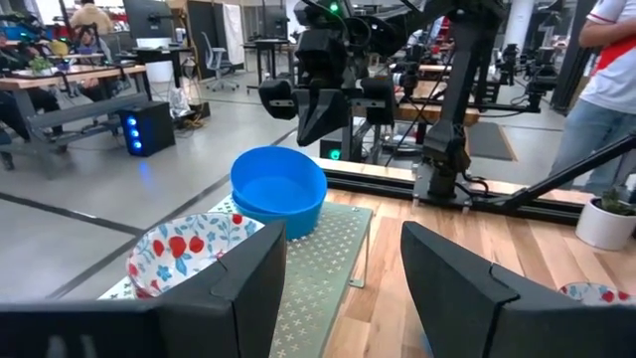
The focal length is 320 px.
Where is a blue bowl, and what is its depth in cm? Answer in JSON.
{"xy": [276, 177], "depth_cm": 45.5}
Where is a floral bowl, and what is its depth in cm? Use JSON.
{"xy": [182, 247], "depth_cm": 29.7}
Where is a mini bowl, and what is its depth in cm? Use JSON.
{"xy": [592, 293], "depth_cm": 43.5}
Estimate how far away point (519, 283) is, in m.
0.066
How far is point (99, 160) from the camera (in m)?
3.323
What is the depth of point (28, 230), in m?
2.171
